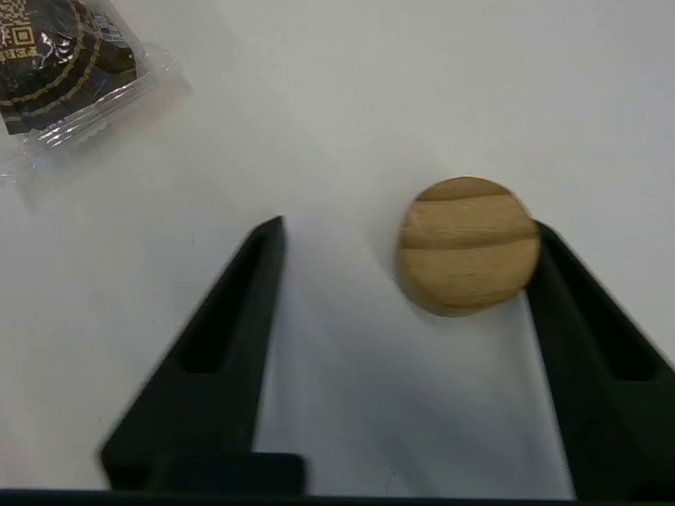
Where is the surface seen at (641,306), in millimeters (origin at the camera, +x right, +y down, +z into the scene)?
(94, 17, 137)

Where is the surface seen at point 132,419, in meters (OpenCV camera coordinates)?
(-0.034, 0.027, 0.076)

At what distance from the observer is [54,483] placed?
0.393 feet

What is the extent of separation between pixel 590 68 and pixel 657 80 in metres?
0.025

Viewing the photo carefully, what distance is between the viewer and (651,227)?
0.145 meters

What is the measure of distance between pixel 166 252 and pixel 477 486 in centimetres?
11.0

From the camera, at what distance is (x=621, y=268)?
0.459 feet

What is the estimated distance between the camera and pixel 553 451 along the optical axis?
12.2cm

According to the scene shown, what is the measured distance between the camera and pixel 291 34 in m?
0.159

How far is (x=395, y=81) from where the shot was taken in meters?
0.156

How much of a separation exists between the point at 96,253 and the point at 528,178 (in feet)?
0.445

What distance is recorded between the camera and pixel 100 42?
0.119m

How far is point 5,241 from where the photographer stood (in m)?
0.139

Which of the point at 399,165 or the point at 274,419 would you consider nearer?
the point at 274,419

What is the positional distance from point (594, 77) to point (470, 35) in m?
0.047

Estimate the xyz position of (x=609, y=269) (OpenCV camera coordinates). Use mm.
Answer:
(86, 5, 139)

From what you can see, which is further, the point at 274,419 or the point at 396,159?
the point at 396,159

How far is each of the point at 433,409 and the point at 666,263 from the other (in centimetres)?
9.0

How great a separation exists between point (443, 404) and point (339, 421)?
29 millimetres

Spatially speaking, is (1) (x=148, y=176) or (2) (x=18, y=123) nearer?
(2) (x=18, y=123)

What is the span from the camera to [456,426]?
124mm
